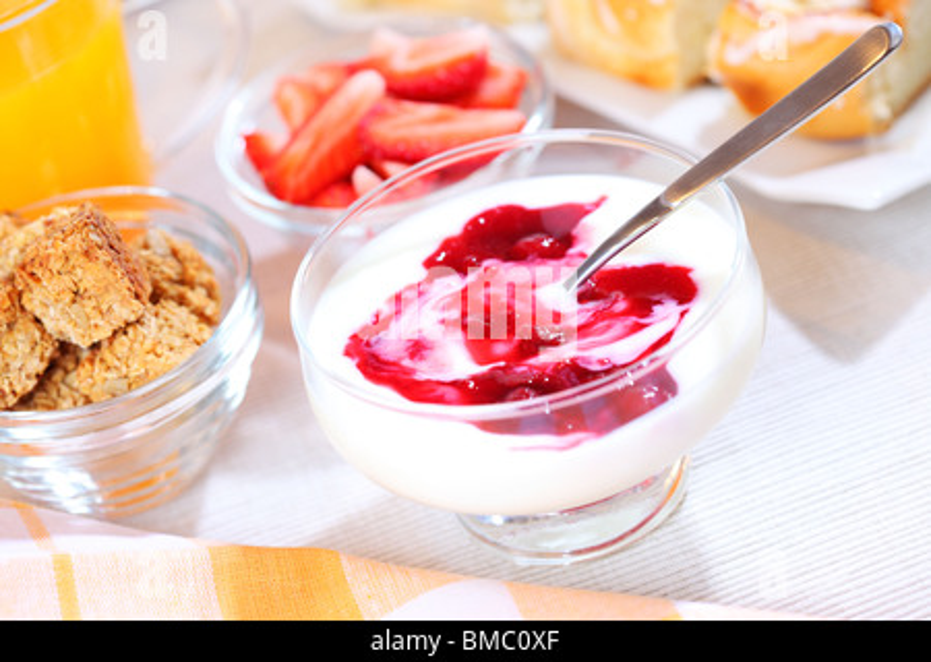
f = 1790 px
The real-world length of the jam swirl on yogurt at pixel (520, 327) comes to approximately 76 mm.
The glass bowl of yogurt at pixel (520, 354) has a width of 106 mm.
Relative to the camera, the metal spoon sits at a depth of 408 mm.
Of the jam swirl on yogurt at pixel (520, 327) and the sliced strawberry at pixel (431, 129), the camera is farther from the sliced strawberry.
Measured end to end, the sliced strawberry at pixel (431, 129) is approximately 48 mm.
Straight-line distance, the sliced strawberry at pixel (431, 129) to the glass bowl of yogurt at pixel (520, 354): 143 mm.
